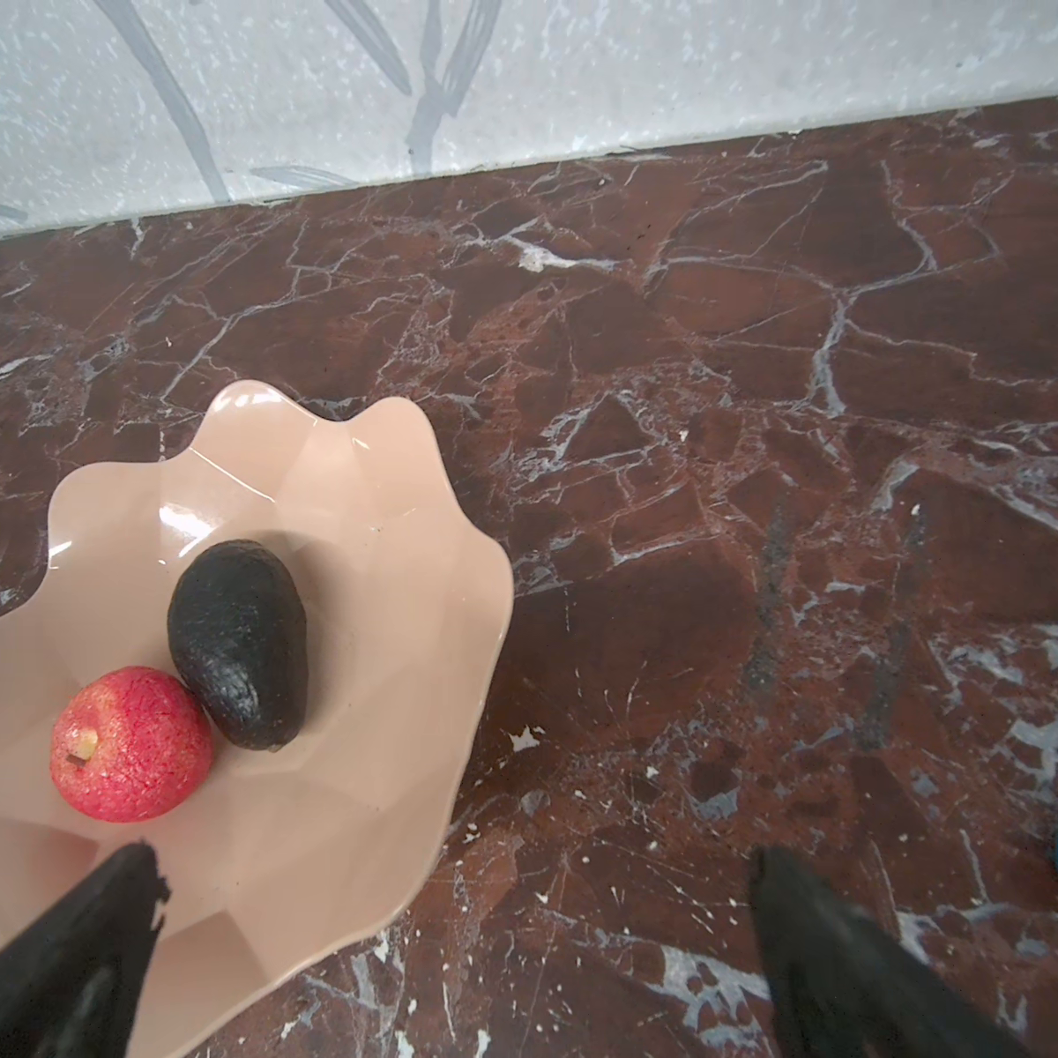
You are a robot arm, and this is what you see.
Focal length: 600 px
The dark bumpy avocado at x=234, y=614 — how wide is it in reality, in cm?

5.7 centimetres.

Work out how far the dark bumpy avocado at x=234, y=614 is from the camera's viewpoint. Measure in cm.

25.2 centimetres.

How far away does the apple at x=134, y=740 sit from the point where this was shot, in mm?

230 millimetres.

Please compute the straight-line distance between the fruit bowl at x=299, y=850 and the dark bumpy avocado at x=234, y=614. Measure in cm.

9.2 centimetres.

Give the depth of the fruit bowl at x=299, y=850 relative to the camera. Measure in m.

0.237 metres.

